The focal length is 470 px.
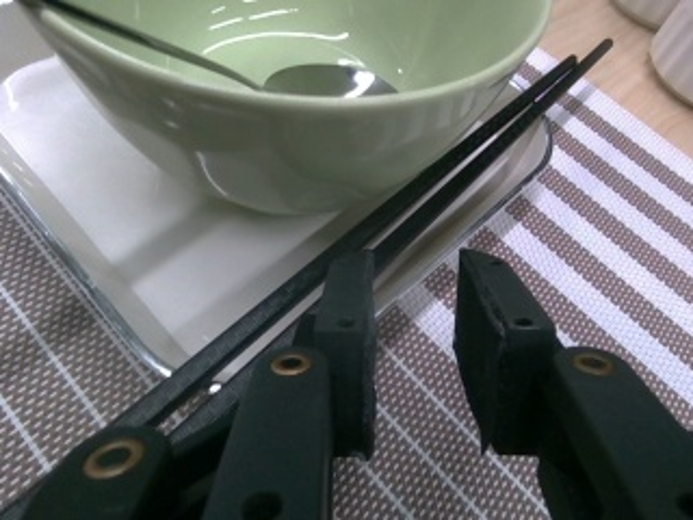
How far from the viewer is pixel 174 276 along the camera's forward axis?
13.2cm

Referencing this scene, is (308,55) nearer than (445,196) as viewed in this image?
No

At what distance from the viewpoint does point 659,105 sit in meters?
0.210

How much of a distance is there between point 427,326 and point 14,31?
159mm

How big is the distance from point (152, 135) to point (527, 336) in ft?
0.259

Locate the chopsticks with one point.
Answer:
(451, 163)

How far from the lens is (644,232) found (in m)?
0.167

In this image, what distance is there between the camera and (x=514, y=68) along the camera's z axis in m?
0.093

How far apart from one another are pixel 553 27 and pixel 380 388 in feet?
0.680

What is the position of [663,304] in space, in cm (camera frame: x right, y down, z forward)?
(10.7, 1.5, 15.2)

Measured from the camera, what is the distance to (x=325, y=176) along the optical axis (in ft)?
0.327

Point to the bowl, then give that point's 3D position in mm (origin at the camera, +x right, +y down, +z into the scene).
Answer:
(291, 131), at (-10, -22, 83)

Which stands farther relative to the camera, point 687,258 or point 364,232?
point 687,258

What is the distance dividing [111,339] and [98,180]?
0.051 m

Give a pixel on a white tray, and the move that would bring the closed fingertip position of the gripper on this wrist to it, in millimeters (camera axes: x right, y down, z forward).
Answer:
(74, 215), offset (-92, -20, 24)

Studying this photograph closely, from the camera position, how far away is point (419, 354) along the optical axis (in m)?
0.131

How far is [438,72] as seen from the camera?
6.00 inches

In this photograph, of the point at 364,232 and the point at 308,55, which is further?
the point at 308,55

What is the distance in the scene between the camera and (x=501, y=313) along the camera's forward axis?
0.074 meters

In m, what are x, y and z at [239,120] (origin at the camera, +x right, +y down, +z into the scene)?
(-0.018, -0.024, 0.080)
